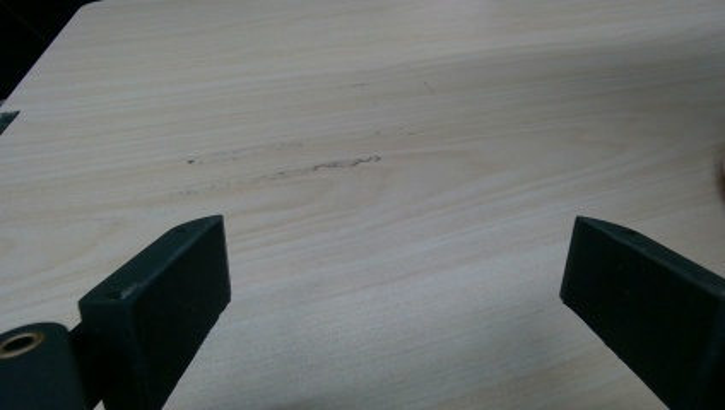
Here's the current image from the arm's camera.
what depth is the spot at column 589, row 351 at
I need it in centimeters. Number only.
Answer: 12.6
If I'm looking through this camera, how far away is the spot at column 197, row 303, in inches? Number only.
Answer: 3.1
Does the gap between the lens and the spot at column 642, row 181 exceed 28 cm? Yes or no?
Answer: No.
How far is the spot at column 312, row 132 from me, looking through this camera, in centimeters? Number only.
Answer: 22.1
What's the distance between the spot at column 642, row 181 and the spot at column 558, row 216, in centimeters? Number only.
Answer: 5.7
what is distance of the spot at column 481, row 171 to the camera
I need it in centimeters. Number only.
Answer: 19.4
